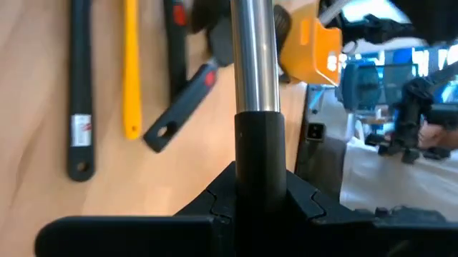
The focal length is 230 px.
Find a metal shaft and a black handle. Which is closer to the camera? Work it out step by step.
Metal shaft: at (253, 28), depth ≈ 9.0 cm
Black handle: at (80, 161), depth ≈ 19.2 cm
Compare the depths: 9.0 < 19.2
Answer: metal shaft
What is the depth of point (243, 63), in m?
0.089
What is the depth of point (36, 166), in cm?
17.3
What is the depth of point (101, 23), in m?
0.204
